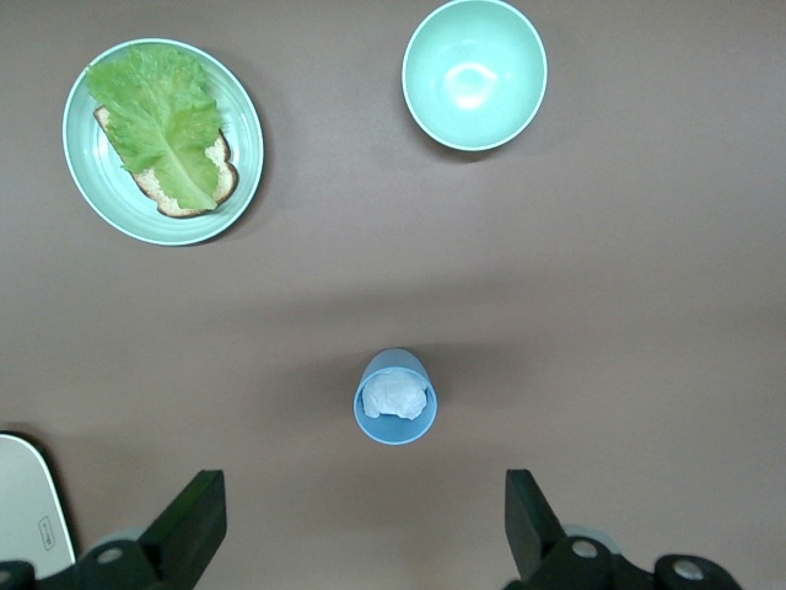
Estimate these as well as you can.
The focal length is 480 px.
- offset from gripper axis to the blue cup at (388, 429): 0.002 m right and 0.094 m down.
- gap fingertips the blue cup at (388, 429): 0.320 m.
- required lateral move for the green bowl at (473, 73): Right.
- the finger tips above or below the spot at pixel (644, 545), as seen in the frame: Above.
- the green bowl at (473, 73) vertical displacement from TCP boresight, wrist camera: 0.262 m up.
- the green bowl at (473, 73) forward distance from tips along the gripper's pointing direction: 0.336 m.
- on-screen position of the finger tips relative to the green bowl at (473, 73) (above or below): Below.
